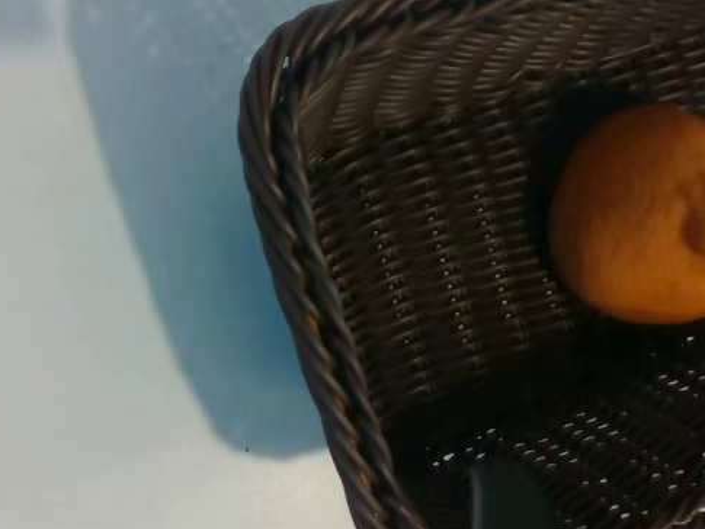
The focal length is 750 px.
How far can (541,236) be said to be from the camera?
1.164 ft

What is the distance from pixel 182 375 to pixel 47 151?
0.11m

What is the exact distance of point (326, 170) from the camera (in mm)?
318

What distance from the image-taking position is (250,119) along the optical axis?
8.57 inches

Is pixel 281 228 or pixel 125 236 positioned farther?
pixel 125 236

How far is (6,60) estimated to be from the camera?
0.906 ft

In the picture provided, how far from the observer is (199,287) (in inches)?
12.47

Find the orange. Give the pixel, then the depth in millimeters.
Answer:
(660,220), 305 millimeters

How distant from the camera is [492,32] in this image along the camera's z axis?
0.27m

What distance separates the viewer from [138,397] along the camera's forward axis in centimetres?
31.3

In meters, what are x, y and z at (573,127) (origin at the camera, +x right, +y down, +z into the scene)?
(0.104, -0.065, 0.356)

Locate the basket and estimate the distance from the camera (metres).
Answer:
[305, 263], 0.228 metres

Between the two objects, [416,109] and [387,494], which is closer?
[387,494]

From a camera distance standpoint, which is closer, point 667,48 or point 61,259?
point 61,259

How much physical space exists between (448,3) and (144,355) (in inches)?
7.21

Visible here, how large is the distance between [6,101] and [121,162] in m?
0.05

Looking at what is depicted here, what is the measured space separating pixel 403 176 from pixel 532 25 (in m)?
0.08

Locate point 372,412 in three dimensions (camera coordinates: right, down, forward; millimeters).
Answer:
(7, 48, 244)

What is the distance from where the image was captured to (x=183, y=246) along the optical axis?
1.022 ft
